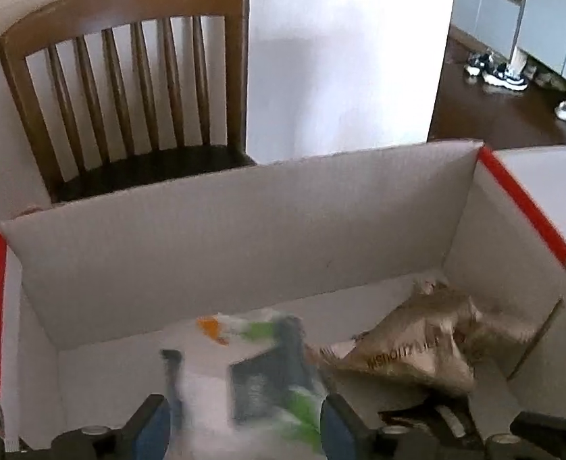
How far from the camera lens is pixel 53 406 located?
0.786ft

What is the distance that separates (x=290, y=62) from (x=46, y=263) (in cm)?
92.4

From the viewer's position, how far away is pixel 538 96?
230.3 cm

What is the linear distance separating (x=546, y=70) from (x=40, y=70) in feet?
7.719

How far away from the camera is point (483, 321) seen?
0.268 metres

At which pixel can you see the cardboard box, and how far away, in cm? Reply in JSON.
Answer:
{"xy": [238, 248], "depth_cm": 28.0}

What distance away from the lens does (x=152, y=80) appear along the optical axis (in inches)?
37.00

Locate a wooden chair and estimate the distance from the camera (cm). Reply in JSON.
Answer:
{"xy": [130, 86], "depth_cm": 93.1}

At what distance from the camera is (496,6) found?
7.626 ft

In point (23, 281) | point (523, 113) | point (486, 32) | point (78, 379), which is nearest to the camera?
point (23, 281)

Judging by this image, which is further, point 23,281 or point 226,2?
point 226,2

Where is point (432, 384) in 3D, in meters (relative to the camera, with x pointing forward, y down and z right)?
(0.250, 0.080, 0.080)

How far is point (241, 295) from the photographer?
1.005 feet

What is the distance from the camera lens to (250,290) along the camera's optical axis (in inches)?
12.06

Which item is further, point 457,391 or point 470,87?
point 470,87

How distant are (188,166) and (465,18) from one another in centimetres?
228.2

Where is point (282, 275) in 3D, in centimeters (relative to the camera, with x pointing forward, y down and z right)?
(30.6, 2.8, 0.0)

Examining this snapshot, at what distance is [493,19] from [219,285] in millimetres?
2668

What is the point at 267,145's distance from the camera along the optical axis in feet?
3.922
